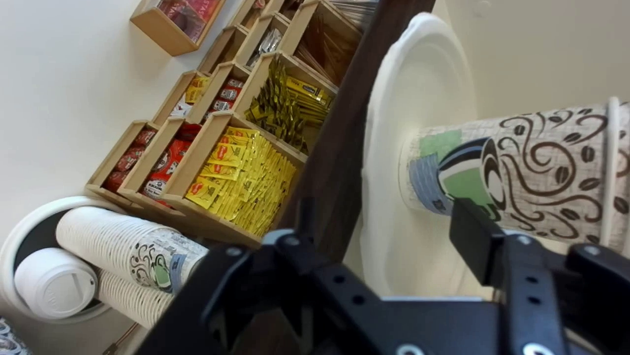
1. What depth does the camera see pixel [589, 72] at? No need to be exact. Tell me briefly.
That's 0.31 metres.
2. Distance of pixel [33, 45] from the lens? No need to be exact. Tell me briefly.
Roughly 0.61 metres from the viewpoint.
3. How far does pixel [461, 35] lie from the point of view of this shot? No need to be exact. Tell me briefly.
It's roughly 0.32 metres from the lens.
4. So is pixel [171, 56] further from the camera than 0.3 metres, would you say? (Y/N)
Y.
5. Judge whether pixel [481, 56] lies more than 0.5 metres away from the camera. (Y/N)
N.
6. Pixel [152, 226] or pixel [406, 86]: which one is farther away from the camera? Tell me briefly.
Looks like pixel [152, 226].
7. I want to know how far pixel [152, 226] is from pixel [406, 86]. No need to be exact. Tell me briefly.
It comes to 0.41 metres.
